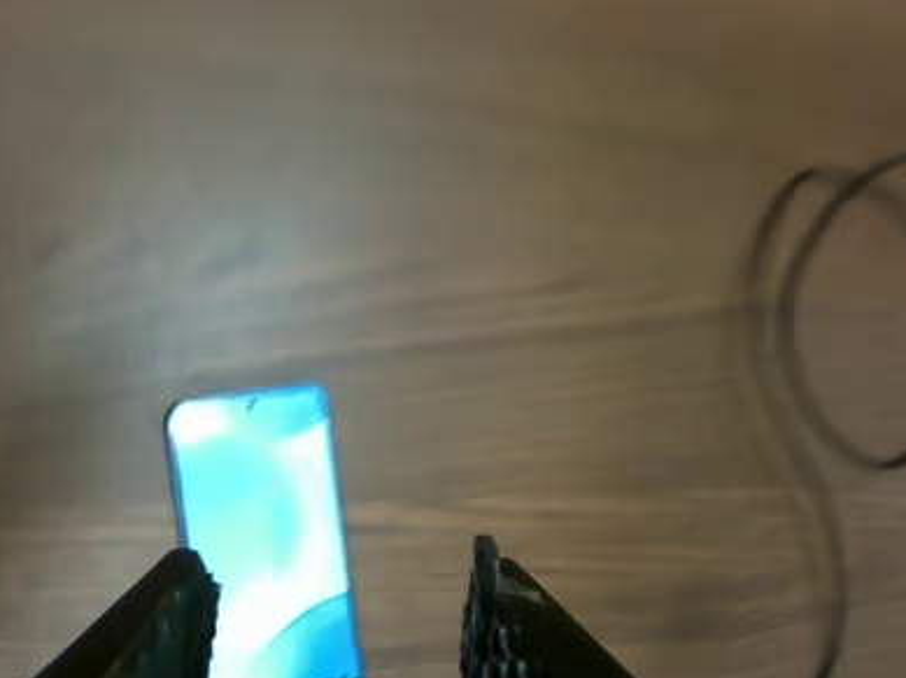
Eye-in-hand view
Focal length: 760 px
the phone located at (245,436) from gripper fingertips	257 millimeters
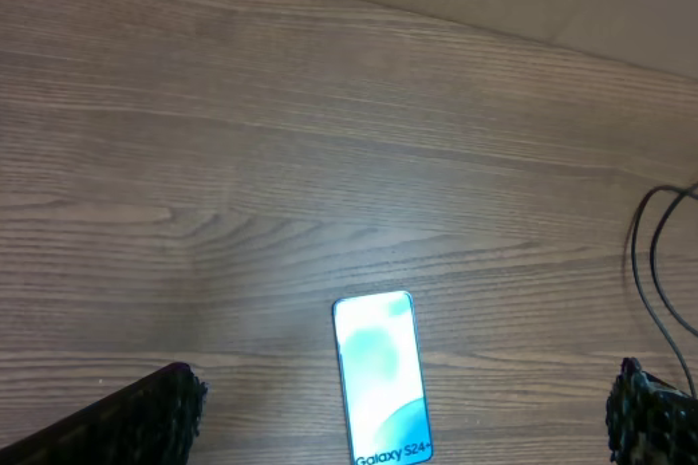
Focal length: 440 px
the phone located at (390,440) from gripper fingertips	337 millimeters
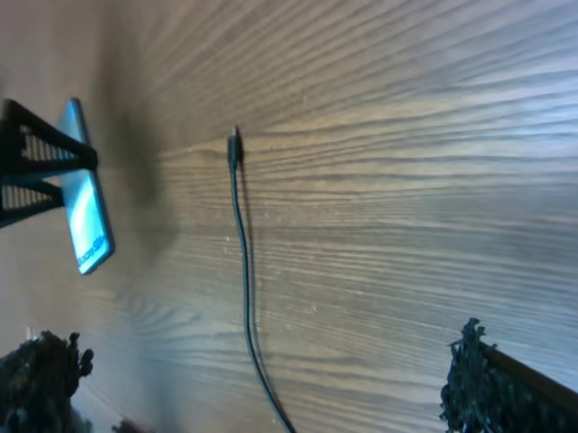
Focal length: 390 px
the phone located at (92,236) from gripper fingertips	292 millimeters
